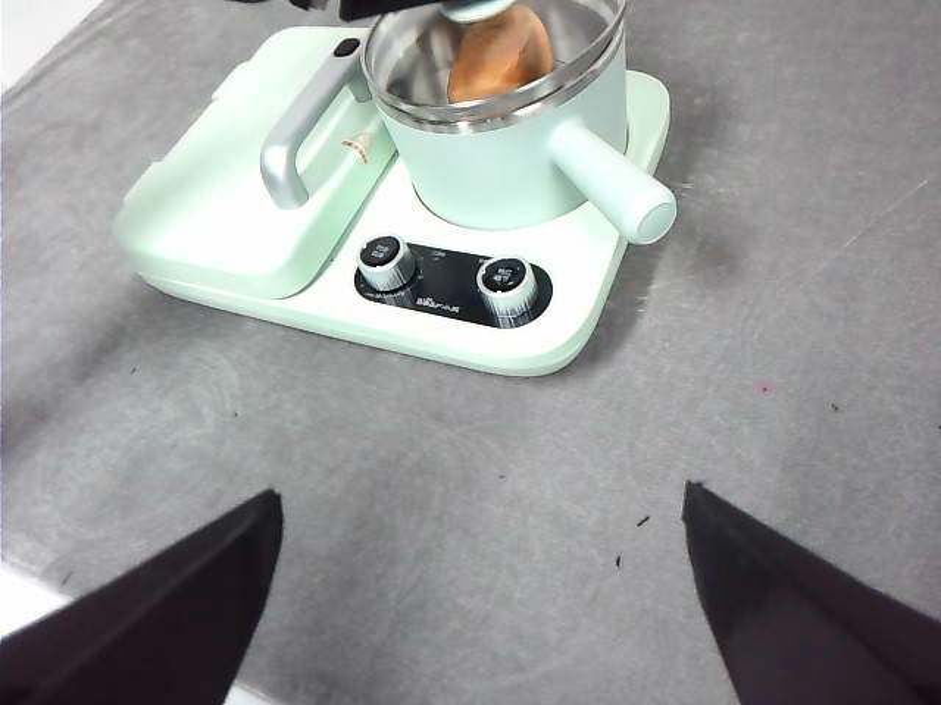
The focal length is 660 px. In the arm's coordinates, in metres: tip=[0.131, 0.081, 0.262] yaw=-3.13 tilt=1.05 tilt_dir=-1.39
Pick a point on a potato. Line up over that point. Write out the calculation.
Potato: pixel (500, 52)
Going straight down, the gripper lands: below the picture
Offset right in the picture ≈ -0.014 m
Offset up in the picture ≈ 0.321 m
Picture right, in the arm's axes = (cos(yaw), sin(yaw)) = (cos(-3.13), sin(-3.13)) = (-1.000, -0.012)
Picture up, in the arm's axes = (-sin(yaw), cos(yaw)) = (0.012, -1.000)
Move = offset right × picture right + offset up × picture up = -0.014 × (-1.000, -0.012) + 0.321 × (0.012, -1.000) = (0.018, -0.321) m
New position = tip + move = (0.131, 0.081) + (0.018, -0.321) = (0.149, -0.240) m
Distance to move = √(0.018² + (-0.321)²) = 0.322 m
Lined up before moving (within 0.02 m)? 0.322 ≥ 0.02, so no
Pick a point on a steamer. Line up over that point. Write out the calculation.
Steamer: pixel (507, 140)
Going straight down, the gripper lands: below the picture
Offset right in the picture ≈ -0.016 m
Offset up in the picture ≈ 0.262 m
Picture right, in the arm's axes = (cos(yaw), sin(yaw)) = (cos(-3.13), sin(-3.13)) = (-1.000, -0.012)
Picture up, in the arm's axes = (-sin(yaw), cos(yaw)) = (0.012, -1.000)
Move = offset right × picture right + offset up × picture up = -0.016 × (-1.000, -0.012) + 0.262 × (0.012, -1.000) = (0.019, -0.262) m
New position = tip + move = (0.131, 0.081) + (0.019, -0.262) = (0.150, -0.181) m
Distance to move = √(0.019² + (-0.262)²) = 0.263 m
Lined up before moving (within 0.02 m)? 0.263 ≥ 0.02, so no
